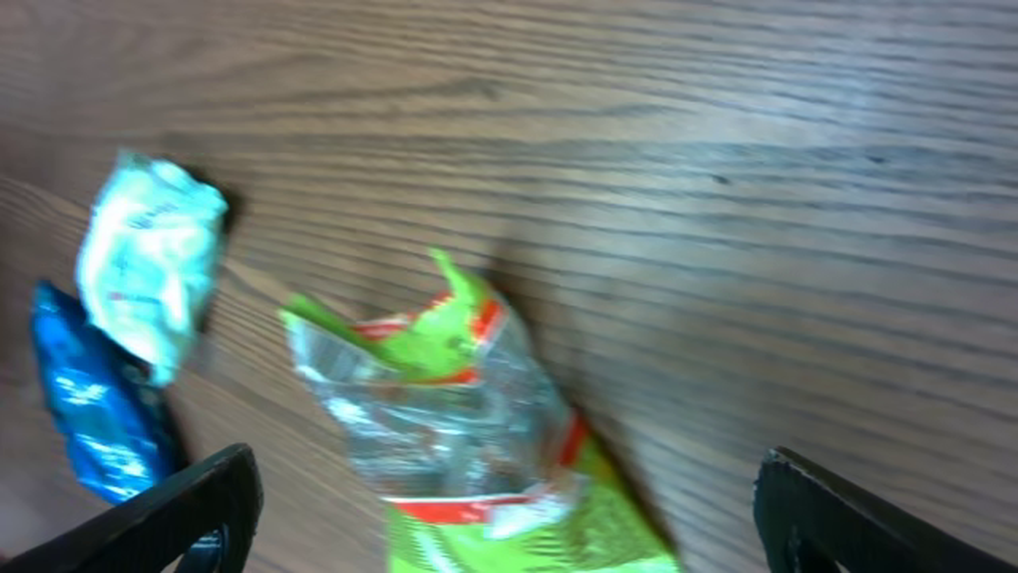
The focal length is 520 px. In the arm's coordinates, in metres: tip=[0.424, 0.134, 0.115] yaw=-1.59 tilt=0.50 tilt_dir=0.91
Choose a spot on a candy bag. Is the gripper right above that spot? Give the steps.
Candy bag: pixel (471, 446)
Where the gripper would land: (630, 333)
Offset right in the image ≈ -0.049 m
Offset up in the image ≈ -0.039 m
Image right, in the arm's axes = (cos(yaw), sin(yaw)) = (cos(-1.59), sin(-1.59)) = (-0.019, -1.000)
Image up, in the arm's axes = (-sin(yaw), cos(yaw)) = (1.000, -0.019)
Move = offset right * image right + offset up * image up = -0.049 * (-0.019, -1.000) + (-0.039) * (1.000, -0.019) = (-0.038, 0.050) m
Target = tip + move = (0.424, 0.134) + (-0.038, 0.050) = (0.386, 0.184) m
Distance to move = sqrt((-0.038)^2 + 0.050^2) = 0.063 m
Lined up (within 0.02 m)? 0.063 >= 0.02, so no
